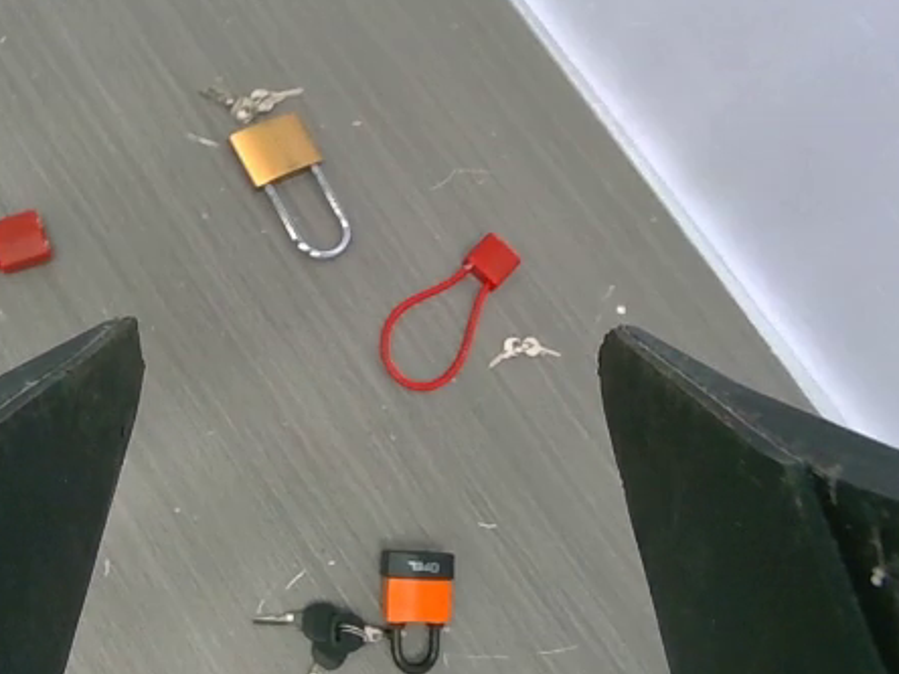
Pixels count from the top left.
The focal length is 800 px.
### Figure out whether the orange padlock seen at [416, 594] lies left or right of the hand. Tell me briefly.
Should be right.

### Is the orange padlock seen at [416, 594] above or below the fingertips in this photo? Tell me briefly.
In the photo, the orange padlock seen at [416, 594] is below the fingertips.

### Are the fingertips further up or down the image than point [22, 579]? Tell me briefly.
The fingertips are further up in the image.

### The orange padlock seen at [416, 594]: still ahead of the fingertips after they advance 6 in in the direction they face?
No.

